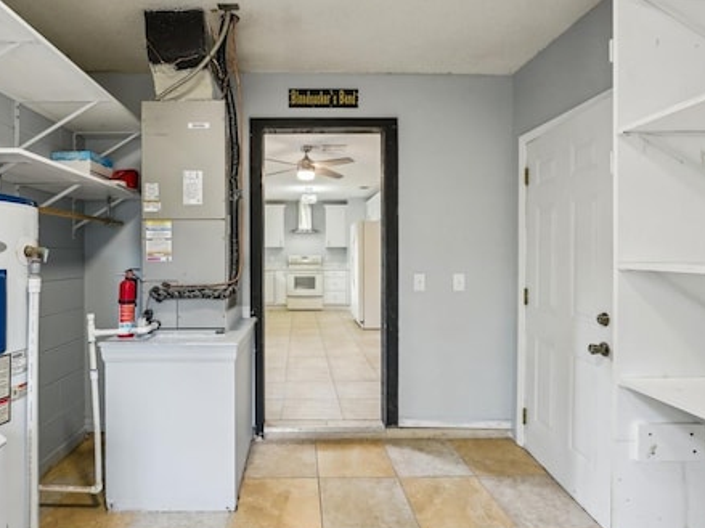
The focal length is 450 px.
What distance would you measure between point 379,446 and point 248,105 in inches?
93.5

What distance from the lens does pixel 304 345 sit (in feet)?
19.7

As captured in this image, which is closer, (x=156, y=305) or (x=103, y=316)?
(x=156, y=305)

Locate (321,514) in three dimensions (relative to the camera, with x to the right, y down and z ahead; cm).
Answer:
(-16, 119, 217)

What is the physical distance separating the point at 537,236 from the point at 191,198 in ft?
6.62

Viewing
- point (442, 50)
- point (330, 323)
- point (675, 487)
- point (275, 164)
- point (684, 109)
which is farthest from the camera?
point (330, 323)

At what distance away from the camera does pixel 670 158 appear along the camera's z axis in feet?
4.44

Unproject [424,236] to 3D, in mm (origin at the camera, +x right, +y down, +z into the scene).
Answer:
(472, -188, 3063)

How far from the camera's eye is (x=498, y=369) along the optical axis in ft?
10.2

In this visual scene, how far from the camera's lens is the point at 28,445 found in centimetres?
141

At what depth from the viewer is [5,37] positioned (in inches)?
58.2

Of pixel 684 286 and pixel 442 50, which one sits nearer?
pixel 684 286

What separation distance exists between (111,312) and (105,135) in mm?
1153

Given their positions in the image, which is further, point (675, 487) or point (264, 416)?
point (264, 416)

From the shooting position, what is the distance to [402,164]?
303 centimetres

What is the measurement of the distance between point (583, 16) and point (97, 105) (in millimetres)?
2499

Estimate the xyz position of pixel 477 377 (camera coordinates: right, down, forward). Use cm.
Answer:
(82, 76, 311)

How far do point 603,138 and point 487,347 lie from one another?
59.5 inches

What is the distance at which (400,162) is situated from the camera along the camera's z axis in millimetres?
3025

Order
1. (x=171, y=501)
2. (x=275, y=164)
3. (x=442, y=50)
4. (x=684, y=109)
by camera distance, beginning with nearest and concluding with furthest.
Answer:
(x=684, y=109) → (x=171, y=501) → (x=442, y=50) → (x=275, y=164)

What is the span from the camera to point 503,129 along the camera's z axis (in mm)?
3070

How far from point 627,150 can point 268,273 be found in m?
8.47

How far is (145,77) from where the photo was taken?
9.24ft
